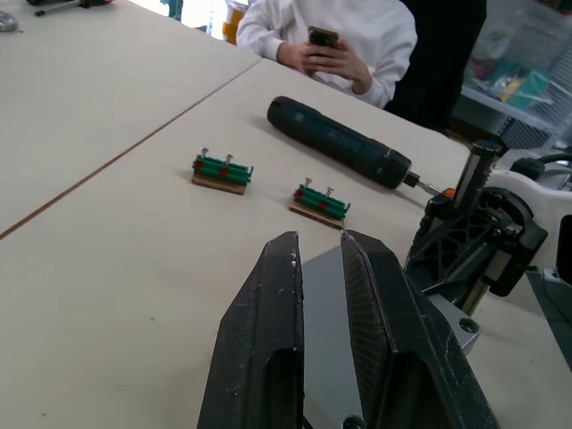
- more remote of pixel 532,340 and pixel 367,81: Pixel 367,81.
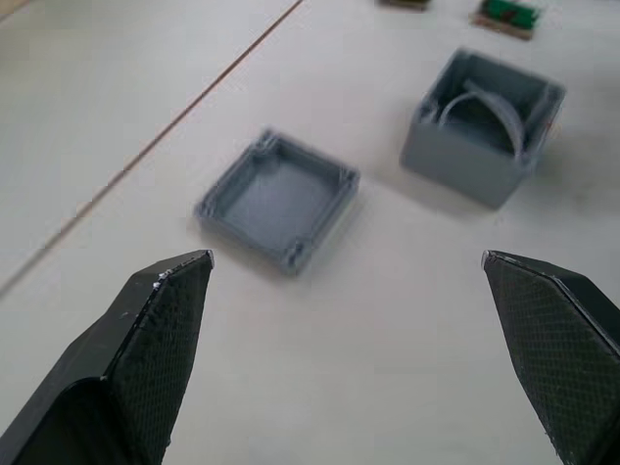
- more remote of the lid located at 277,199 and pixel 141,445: The lid located at 277,199.
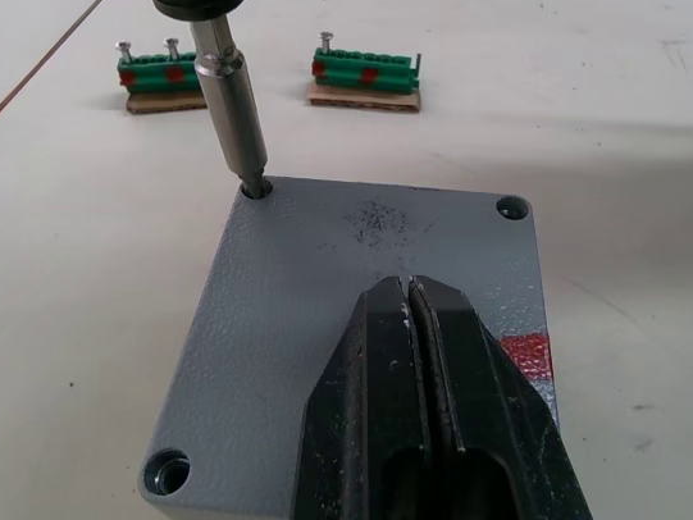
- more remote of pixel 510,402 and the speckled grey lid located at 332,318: The speckled grey lid located at 332,318.
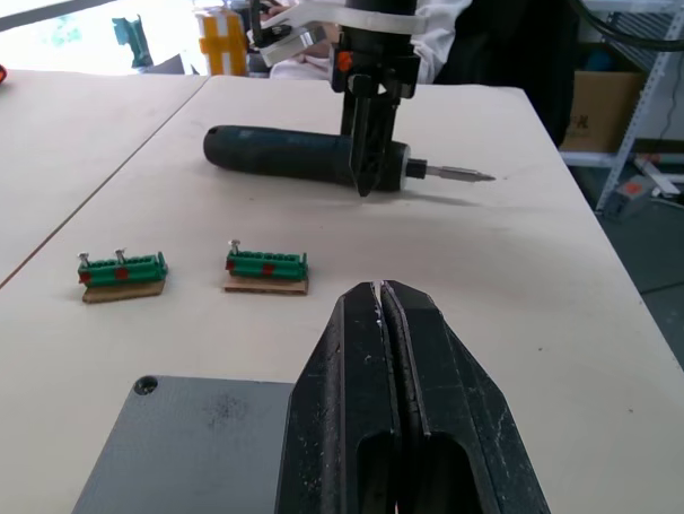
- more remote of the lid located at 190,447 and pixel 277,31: Pixel 277,31.
